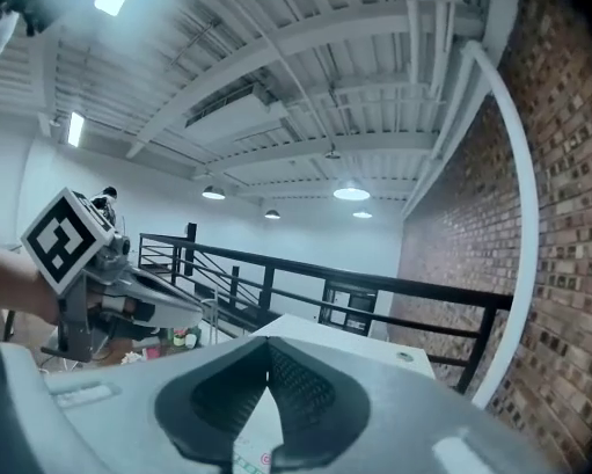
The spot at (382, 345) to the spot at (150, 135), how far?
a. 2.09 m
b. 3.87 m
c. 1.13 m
b

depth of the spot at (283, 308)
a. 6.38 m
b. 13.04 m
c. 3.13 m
a

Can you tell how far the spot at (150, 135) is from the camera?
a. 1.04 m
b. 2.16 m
b

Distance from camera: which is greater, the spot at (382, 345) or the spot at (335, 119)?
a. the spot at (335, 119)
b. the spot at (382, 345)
a

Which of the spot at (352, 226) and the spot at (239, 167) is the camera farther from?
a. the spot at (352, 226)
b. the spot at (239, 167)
a

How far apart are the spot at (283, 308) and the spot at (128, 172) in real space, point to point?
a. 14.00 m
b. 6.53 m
b

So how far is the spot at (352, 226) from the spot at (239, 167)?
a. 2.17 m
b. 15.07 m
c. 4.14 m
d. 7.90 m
c

